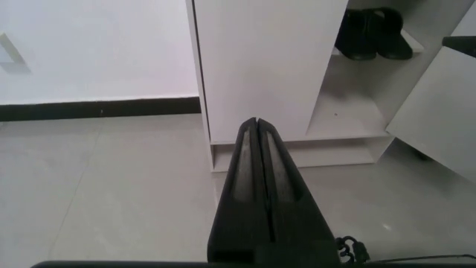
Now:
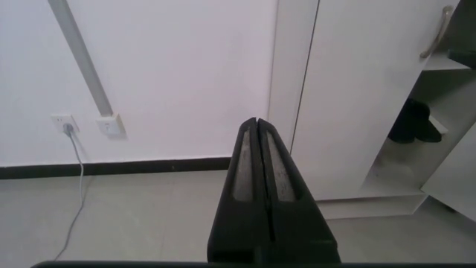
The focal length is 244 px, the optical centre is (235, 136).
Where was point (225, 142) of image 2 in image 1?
[156, 78]
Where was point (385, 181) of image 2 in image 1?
[346, 121]
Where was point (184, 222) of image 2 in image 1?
[101, 173]
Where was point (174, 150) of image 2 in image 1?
[94, 88]
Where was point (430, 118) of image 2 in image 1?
[402, 32]
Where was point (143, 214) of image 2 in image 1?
[54, 163]
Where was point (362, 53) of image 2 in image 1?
out of view
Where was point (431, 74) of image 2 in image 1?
out of view
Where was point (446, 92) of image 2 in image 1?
out of view
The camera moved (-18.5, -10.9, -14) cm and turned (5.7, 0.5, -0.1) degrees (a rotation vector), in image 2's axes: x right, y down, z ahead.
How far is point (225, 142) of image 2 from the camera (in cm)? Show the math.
Same point in image 1: (156, 78)
Lens distortion: small
With the camera's turn undone = (156, 78) rotated by (-5.7, -0.5, 0.1) degrees = (155, 103)
Disparity in x = 155 − 225 = -70 px
Pixels from centre = 155 − 235 = -80 px
Depth = (focal length × move right − pixels from centre × move ahead) / disparity = (244 × (-18.5) − (-80) × (-14)) / (-70) = (-4514 − 1120) / (-70) = -5634 / (-70) = 80.5 cm
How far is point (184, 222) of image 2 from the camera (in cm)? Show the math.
Same point in image 1: (101, 173)
Lens distortion: small
With the camera's turn undone = (101, 173) rotated by (-5.7, -0.5, 0.1) degrees = (95, 198)
Disparity in x = 95 − 184 = -89 px
Pixels from centre = 95 − 235 = -140 px
Depth = (focal length × move right − pixels from centre × move ahead) / disparity = (244 × (-18.5) − (-140) × (-14)) / (-89) = (-4514 − 1960) / (-89) = -6474 / (-89) = 72.7 cm
